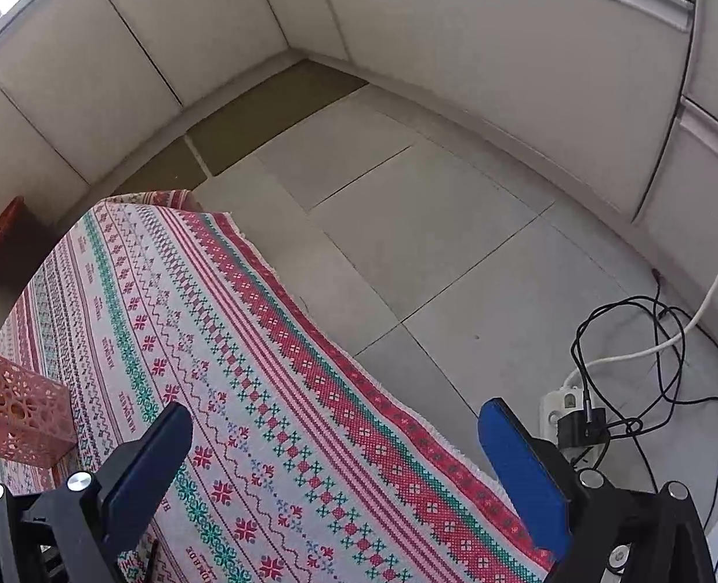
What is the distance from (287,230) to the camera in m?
0.66

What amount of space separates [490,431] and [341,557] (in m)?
0.12

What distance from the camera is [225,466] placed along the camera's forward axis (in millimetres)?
195

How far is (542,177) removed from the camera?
57.3cm

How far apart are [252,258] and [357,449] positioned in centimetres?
19.8

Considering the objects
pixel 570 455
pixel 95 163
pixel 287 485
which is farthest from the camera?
pixel 95 163

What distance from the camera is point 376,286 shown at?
0.55 meters

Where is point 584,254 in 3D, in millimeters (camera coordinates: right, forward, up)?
(356, 480, 61)

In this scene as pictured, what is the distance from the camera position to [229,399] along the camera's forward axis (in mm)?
217

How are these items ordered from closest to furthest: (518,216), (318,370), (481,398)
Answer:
(318,370)
(481,398)
(518,216)

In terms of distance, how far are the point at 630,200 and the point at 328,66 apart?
0.97 metres

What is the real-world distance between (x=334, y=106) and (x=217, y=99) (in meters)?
0.46

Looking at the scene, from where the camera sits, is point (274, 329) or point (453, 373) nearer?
point (274, 329)

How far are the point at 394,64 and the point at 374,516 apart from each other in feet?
2.56

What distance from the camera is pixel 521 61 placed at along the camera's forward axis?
382 millimetres

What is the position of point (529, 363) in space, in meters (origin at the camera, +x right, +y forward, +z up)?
(0.227, 0.429, -0.093)

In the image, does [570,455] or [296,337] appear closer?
[296,337]

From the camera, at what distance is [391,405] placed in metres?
0.22

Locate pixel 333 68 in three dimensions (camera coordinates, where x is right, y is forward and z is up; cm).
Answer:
(-7.0, 97.1, 70.7)

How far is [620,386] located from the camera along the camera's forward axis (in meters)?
0.37

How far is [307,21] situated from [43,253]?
39.15 inches

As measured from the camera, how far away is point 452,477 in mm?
177
